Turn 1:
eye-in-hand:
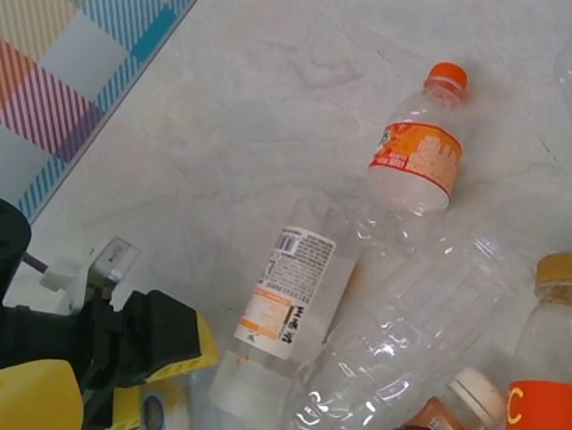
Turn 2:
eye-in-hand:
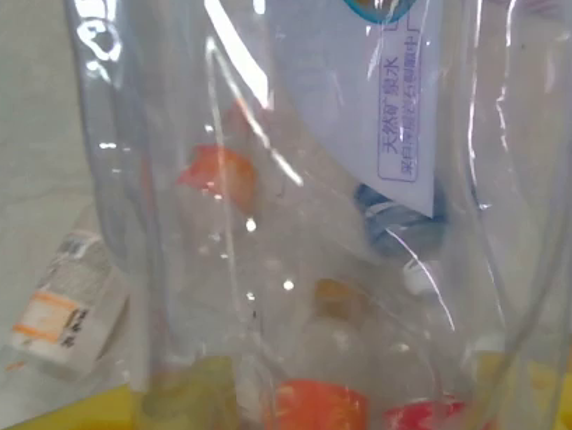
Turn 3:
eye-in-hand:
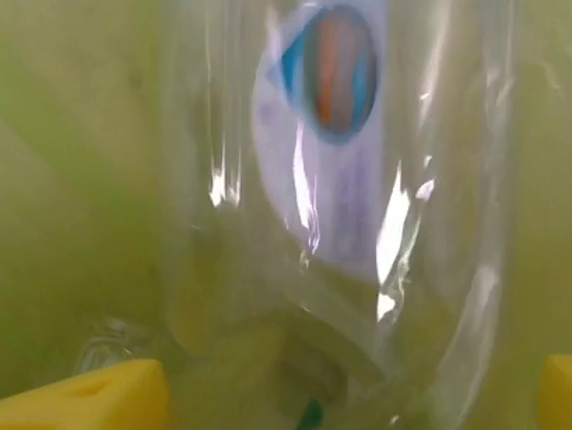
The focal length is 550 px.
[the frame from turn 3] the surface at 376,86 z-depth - 11 centimetres
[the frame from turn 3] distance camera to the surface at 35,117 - 16 centimetres
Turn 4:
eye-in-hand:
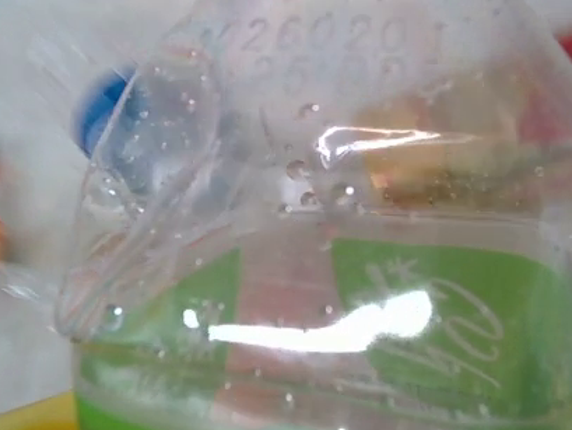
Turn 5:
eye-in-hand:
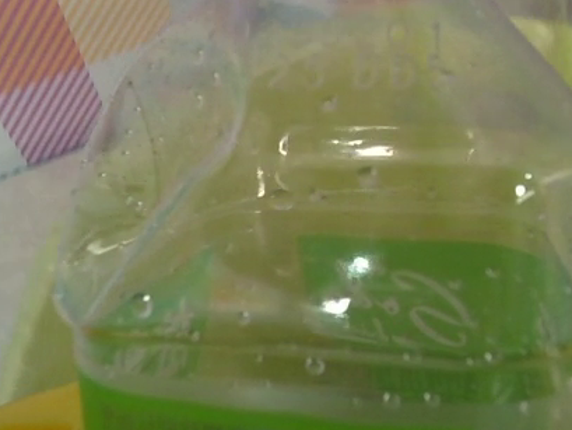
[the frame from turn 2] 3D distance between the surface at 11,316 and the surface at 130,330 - 10 centimetres
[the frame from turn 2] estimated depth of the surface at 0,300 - 45 centimetres
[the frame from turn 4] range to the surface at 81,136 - 32 centimetres
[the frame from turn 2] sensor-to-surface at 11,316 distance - 45 centimetres
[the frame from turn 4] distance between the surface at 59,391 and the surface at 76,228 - 10 centimetres
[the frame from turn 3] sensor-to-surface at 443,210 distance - 11 centimetres
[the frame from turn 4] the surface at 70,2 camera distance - 46 centimetres
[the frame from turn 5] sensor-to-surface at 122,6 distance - 49 centimetres
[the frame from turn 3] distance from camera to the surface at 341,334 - 12 centimetres
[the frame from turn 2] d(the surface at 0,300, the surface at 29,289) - 2 centimetres
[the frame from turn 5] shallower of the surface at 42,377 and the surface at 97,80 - the surface at 42,377
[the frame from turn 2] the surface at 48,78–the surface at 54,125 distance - 6 centimetres
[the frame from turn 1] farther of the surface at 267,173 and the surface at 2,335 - the surface at 267,173
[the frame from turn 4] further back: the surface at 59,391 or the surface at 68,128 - the surface at 68,128
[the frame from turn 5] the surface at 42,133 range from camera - 55 centimetres
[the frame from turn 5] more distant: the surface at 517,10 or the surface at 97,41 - the surface at 97,41
